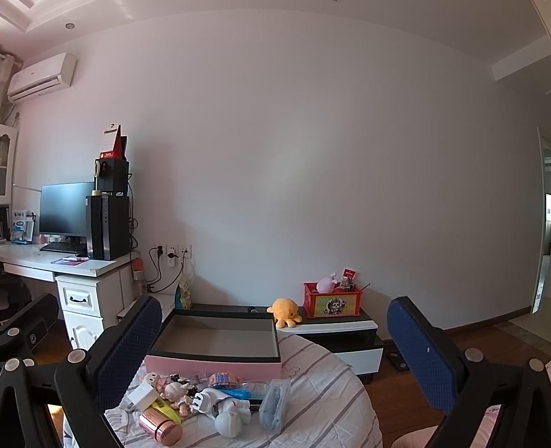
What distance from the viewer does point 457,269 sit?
5.927 ft

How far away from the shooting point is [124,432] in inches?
10.65

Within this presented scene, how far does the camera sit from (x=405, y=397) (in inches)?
46.61

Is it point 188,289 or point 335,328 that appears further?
point 188,289

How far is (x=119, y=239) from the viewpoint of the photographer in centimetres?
142.3

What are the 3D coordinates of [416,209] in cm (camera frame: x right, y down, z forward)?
(101.5, -10.6, 175.8)

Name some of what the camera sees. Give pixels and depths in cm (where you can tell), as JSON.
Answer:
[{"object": "low black-and-white cabinet", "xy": [339, 328], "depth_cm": 138.3}, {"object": "clear pouch", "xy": [275, 404]}, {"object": "red box", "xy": [332, 299], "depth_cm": 152.3}, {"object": "yellow plush", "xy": [284, 312], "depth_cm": 142.0}]

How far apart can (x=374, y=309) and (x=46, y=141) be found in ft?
9.530

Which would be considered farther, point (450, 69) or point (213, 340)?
point (450, 69)

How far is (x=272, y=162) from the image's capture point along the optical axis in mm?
1677

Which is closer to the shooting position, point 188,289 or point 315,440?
point 315,440

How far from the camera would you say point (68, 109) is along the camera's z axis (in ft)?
5.064

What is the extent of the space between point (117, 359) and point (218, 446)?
1.160 feet

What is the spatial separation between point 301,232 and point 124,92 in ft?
5.355

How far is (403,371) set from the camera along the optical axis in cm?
146.2

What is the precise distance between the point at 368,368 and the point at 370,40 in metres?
2.329

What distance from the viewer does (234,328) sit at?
0.696 meters

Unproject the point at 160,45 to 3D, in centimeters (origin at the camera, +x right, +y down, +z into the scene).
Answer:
(-86.2, -134.9, 157.6)
